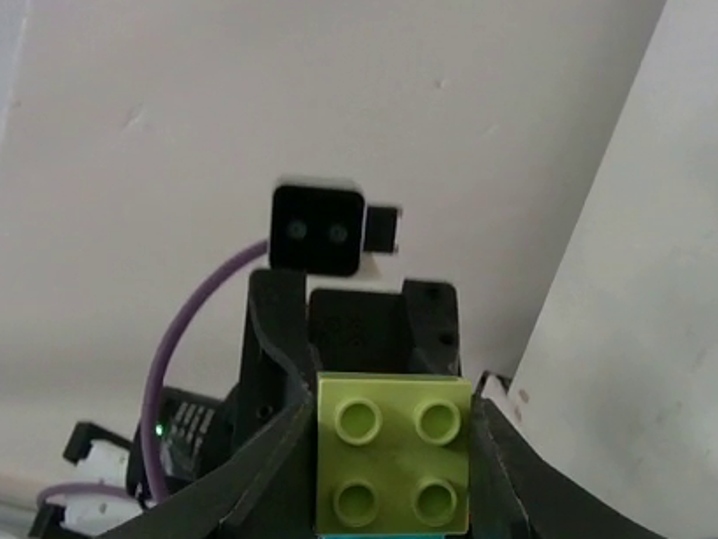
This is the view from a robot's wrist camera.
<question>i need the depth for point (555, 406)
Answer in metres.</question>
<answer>It's 0.578 metres away.</answer>
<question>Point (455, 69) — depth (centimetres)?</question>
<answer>70.1 centimetres.</answer>
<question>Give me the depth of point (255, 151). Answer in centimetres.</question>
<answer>70.3 centimetres.</answer>
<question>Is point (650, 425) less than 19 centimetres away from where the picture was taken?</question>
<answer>no</answer>
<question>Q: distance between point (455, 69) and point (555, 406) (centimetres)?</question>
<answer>The distance is about 34.6 centimetres.</answer>
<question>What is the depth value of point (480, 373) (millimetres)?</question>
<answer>787 millimetres or so.</answer>
